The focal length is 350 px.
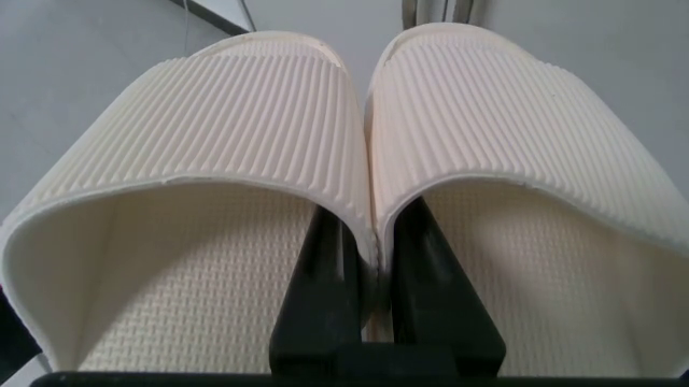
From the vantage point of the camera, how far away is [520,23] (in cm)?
45.0

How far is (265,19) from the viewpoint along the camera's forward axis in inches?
30.69

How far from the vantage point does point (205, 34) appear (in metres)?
1.014
